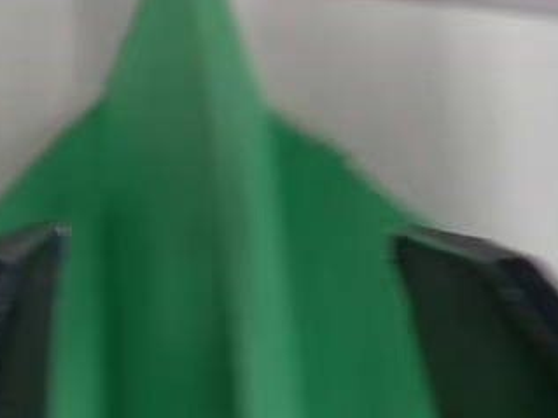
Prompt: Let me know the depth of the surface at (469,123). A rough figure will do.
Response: 8 in

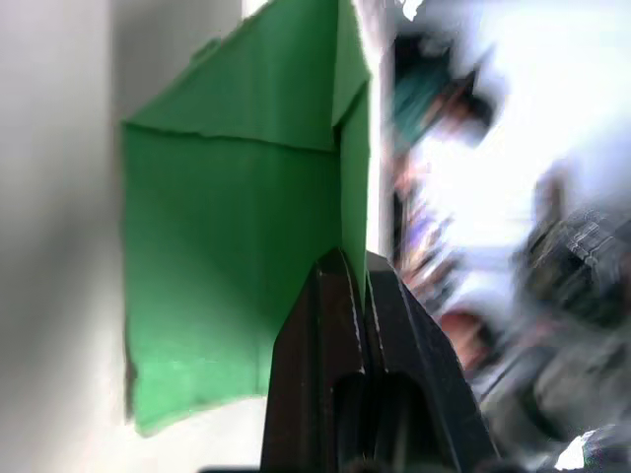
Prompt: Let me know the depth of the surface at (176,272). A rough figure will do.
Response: 4 in

